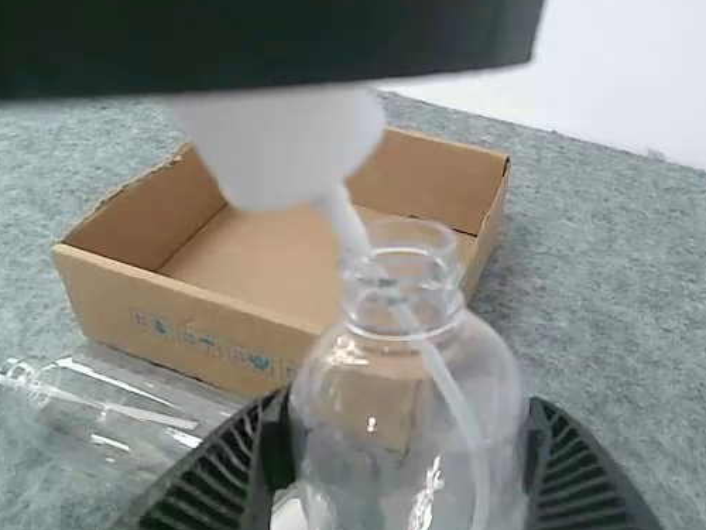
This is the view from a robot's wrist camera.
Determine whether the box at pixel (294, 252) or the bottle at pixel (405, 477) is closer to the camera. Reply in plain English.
It's the bottle.
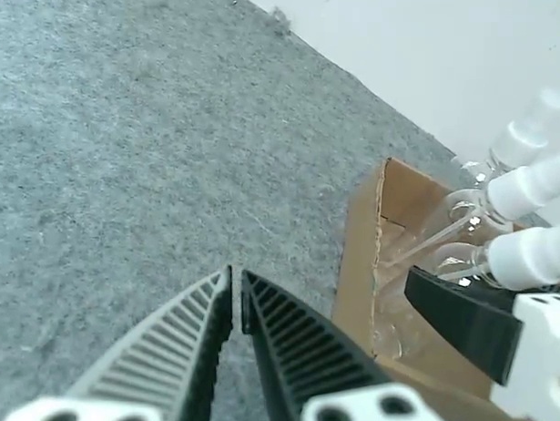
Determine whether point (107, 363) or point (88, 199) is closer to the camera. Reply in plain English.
It's point (107, 363).
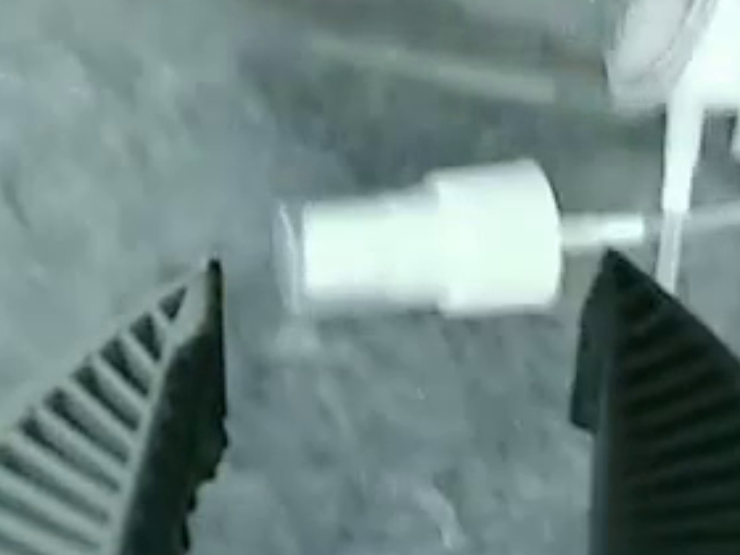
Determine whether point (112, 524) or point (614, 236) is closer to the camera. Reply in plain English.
It's point (112, 524).
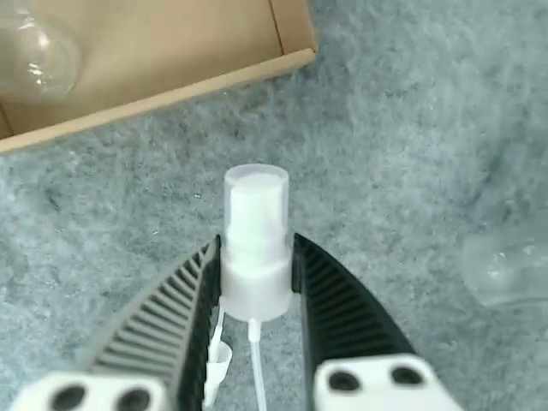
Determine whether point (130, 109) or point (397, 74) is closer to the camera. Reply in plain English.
It's point (130, 109).
